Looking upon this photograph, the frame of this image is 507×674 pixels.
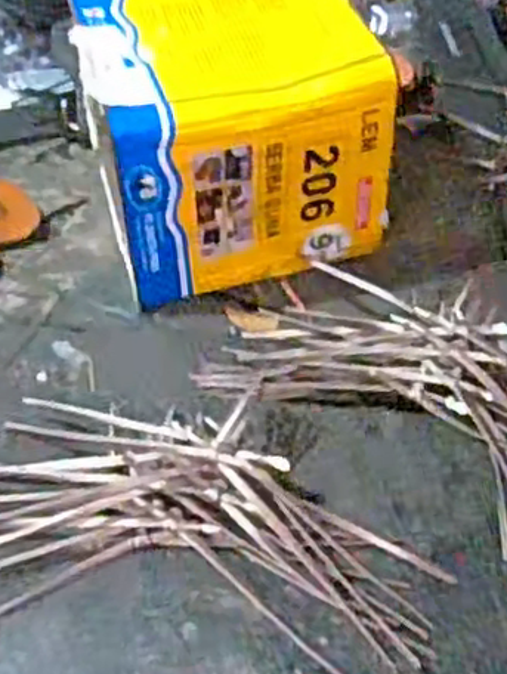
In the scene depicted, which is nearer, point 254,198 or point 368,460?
point 368,460

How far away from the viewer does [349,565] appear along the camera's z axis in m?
0.695

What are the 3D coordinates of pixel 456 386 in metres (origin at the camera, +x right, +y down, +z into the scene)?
(0.165, 0.038, 0.772)

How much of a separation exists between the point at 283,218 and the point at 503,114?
0.386 meters

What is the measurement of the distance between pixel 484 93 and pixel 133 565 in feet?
2.426

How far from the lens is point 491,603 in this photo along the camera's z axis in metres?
0.698

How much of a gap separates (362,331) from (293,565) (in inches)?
9.33

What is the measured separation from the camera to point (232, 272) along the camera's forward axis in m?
0.906

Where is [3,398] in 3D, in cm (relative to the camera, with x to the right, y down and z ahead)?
(-21.9, 5.2, 80.9)

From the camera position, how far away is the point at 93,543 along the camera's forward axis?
0.699m

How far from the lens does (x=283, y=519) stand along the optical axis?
2.282ft

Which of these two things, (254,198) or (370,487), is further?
(254,198)

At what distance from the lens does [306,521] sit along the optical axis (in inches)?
27.65

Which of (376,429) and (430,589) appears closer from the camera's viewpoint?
(430,589)

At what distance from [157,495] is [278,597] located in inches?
4.50

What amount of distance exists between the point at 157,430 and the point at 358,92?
33.5 centimetres

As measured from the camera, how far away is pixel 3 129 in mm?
1087

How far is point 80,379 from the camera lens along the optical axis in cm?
83.5

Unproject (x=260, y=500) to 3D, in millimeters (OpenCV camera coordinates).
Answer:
(5, 118, 696)

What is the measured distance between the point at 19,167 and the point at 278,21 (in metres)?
0.385

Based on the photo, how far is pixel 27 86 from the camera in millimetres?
1108
